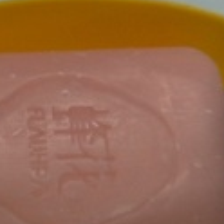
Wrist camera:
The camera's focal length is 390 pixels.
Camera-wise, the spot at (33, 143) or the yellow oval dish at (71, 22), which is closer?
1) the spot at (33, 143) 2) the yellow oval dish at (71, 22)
1)
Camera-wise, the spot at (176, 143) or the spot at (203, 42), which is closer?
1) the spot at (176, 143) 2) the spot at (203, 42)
1)
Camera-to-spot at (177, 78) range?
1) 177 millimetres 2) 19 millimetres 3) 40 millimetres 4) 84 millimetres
4)
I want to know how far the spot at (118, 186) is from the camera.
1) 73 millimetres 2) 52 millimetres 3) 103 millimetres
1)
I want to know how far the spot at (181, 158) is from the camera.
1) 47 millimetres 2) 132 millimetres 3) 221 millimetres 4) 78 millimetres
4)
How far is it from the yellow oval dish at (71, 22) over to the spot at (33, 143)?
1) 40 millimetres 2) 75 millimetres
1)
